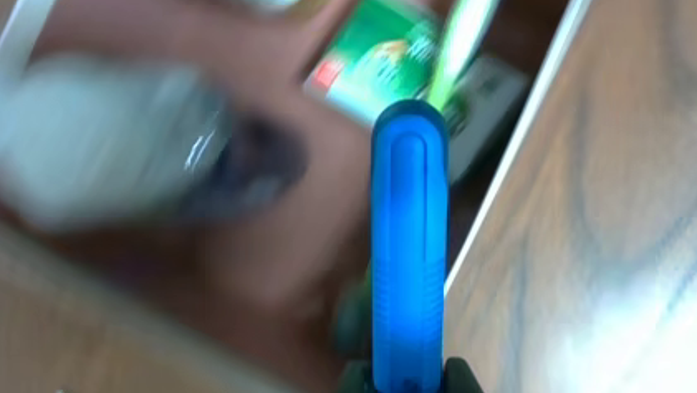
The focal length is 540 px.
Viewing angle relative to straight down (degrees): 13
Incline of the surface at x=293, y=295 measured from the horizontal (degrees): 1
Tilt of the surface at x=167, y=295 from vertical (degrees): 1
